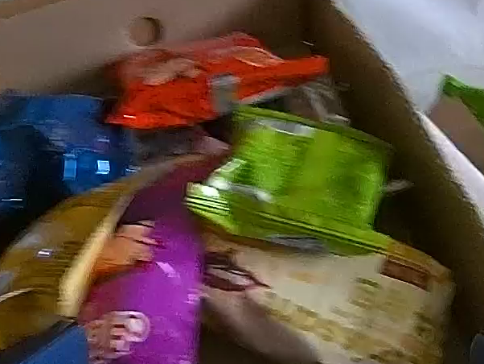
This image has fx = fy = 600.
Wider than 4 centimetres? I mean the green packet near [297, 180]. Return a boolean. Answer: True
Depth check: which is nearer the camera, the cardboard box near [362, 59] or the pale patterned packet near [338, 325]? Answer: The pale patterned packet.
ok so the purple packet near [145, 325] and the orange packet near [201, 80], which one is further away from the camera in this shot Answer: The orange packet.
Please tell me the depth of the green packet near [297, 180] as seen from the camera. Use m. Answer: 0.219 metres.
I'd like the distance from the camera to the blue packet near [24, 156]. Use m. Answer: 0.220 metres.
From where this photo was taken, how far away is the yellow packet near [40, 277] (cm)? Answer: 17.5 centimetres.
